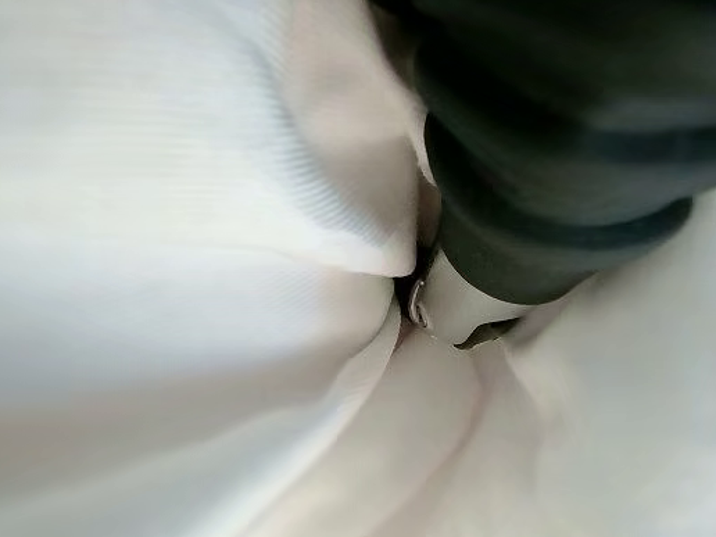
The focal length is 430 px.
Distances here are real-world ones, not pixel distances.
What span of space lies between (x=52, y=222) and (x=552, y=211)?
0.084m

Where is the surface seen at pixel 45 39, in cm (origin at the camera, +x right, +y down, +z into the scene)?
(-4.6, -3.3, 6.3)

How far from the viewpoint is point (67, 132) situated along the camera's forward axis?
67mm

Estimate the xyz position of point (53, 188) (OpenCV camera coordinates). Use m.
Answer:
(-0.050, -0.013, 0.071)

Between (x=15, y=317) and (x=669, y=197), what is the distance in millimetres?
116

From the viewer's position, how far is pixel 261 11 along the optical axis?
71 mm

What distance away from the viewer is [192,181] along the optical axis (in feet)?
0.253

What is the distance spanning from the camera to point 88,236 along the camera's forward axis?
0.079 meters

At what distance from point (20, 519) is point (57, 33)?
0.094 metres

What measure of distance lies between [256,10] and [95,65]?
0.026 meters

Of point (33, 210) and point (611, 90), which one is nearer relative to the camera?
point (611, 90)

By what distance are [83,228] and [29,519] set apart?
64mm

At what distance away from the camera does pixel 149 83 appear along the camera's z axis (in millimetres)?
69

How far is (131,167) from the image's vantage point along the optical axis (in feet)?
0.240

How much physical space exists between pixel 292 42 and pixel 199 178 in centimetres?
2.8

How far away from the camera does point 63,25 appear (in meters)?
0.062

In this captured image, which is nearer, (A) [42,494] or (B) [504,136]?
(B) [504,136]

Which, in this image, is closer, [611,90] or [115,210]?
[611,90]

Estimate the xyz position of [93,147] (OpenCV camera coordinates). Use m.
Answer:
(-0.043, -0.020, 0.070)

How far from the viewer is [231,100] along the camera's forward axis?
0.242ft

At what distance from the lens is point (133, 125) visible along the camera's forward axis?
0.070 meters
